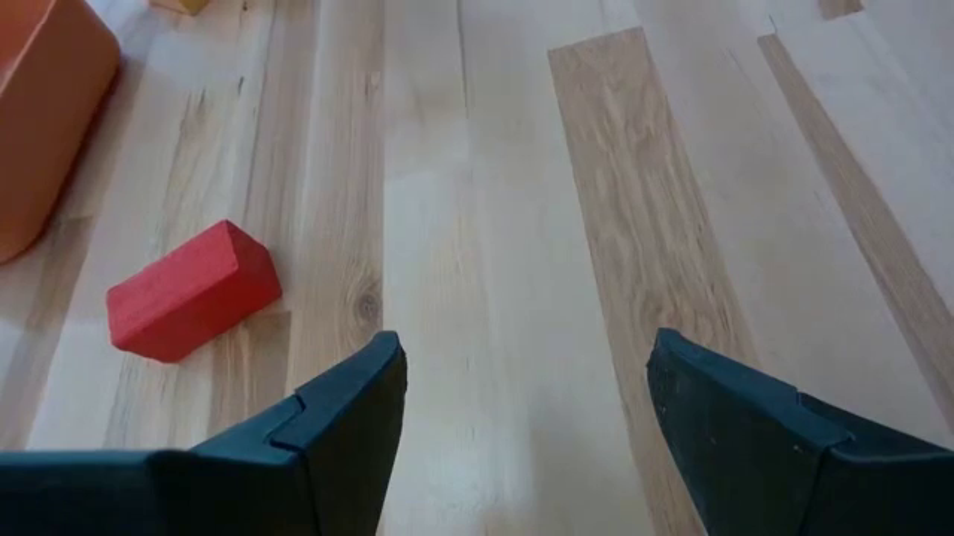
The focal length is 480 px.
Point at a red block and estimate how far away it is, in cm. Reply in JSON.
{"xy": [206, 285], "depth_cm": 19.5}
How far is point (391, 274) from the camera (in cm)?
21.0
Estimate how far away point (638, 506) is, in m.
0.152
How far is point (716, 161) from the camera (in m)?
0.195
